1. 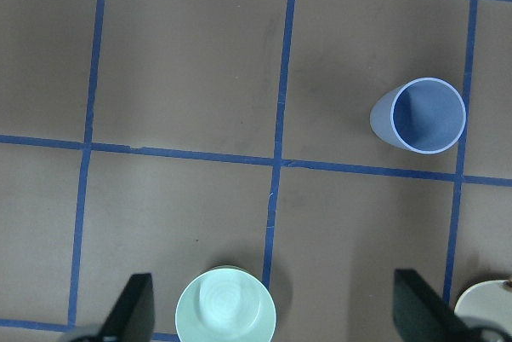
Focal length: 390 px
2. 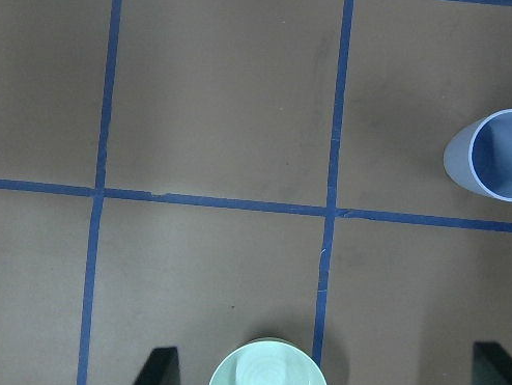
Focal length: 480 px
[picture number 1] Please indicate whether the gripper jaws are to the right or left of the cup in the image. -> left
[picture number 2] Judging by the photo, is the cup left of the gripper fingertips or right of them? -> right
